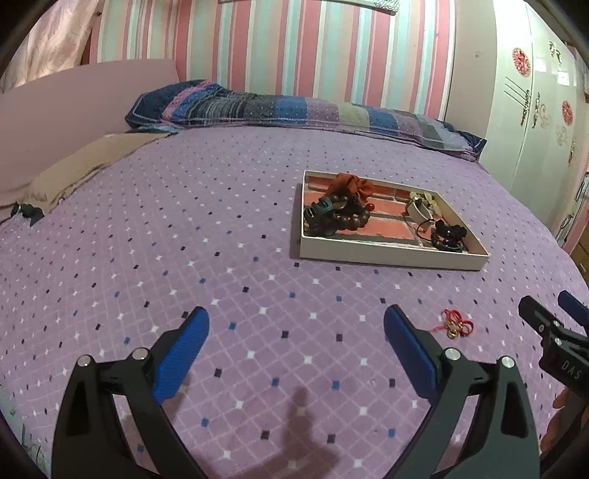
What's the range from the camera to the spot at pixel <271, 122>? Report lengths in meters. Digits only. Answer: 1.01
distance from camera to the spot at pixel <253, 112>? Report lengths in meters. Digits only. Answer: 1.01
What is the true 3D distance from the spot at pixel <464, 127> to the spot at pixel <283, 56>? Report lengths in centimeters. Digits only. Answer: 142
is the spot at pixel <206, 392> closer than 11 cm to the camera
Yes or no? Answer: No.
